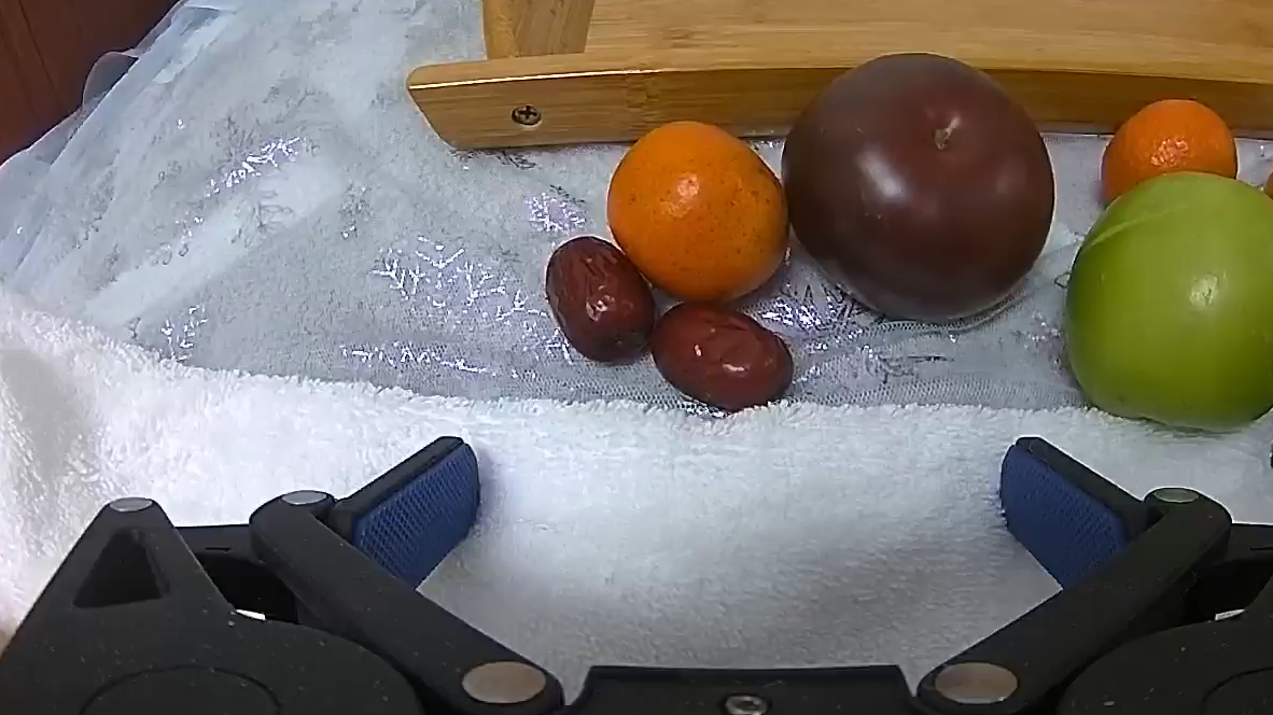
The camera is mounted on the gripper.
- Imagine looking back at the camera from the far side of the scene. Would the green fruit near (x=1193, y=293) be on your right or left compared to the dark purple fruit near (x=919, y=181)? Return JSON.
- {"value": "left"}
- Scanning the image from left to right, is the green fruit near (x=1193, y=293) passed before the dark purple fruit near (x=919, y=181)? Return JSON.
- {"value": "no"}
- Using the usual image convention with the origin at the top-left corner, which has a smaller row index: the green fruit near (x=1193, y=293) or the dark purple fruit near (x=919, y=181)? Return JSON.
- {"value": "the dark purple fruit"}
